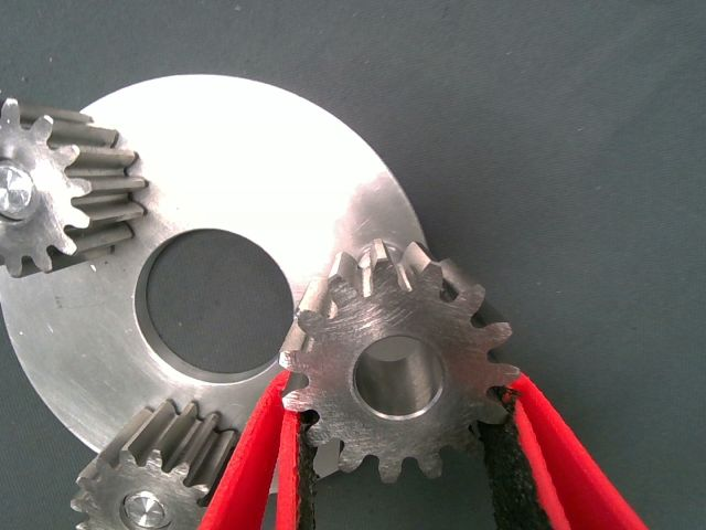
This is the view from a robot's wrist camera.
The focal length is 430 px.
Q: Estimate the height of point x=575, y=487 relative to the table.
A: Its height is 7.3 centimetres.
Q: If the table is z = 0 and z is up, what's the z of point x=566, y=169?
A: Its height is 0.0 centimetres.
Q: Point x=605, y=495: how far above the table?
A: Its height is 7.8 centimetres.
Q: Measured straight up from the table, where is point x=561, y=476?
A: Its height is 7.1 centimetres.
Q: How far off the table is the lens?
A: The camera is at 13.0 centimetres.
